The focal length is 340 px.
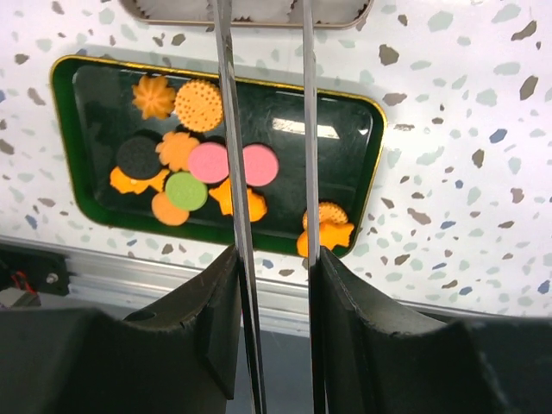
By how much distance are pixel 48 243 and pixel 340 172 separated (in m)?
0.386

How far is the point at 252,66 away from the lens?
1.017 ft

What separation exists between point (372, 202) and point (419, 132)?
0.086 meters

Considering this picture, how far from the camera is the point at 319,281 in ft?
0.406

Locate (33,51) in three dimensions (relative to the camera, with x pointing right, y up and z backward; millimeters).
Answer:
(-238, 154, -320)

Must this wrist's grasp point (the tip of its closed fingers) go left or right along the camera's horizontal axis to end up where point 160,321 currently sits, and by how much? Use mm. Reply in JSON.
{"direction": "left", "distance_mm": 23}

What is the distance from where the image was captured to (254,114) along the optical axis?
0.328 m

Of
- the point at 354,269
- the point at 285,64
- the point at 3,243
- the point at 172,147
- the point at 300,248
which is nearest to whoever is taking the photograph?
the point at 285,64

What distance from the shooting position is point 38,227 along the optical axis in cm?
42.8

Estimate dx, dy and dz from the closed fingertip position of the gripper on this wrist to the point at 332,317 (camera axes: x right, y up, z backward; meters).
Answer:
(0.016, -0.014, 0.047)

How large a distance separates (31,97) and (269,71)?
24.7cm

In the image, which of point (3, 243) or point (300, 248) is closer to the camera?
point (300, 248)

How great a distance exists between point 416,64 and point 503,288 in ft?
0.962

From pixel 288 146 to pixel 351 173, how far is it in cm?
7.1

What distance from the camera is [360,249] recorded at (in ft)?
1.313

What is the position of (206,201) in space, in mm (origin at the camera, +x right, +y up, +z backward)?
(-86, 12, -381)

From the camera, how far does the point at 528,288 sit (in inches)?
16.00

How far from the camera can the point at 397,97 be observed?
31.2 centimetres

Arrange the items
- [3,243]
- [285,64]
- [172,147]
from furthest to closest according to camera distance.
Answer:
[3,243] > [172,147] > [285,64]

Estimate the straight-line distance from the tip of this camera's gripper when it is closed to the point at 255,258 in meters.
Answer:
0.276

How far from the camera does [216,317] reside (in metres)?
0.083

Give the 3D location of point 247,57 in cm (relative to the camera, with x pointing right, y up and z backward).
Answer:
(-3.2, 14.0, -30.6)

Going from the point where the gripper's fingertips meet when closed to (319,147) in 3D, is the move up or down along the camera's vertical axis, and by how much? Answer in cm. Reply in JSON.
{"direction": "up", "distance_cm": 8.3}

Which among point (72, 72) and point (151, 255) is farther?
point (151, 255)

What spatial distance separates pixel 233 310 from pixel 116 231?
36.2cm

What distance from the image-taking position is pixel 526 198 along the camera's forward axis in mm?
349

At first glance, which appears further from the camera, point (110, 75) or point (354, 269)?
point (354, 269)
